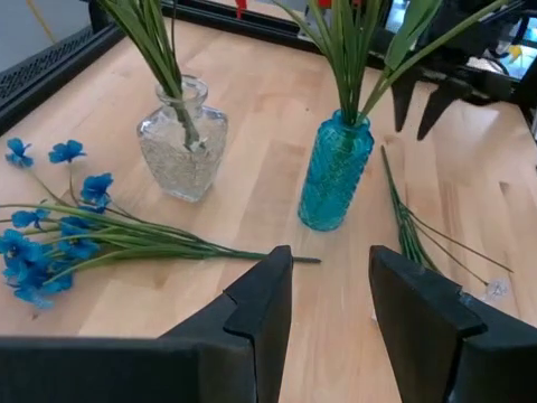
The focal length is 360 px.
Q1. In the camera view, does sliding the blue spray @ 37,228 away from the teal vase @ 336,168 mean moving it left or right?
Options: left | right
A1. left

Q2. Seen through the back of a slide of this image, which side holds the blue spray @ 37,228, left or right?
Options: right | left
A2. right

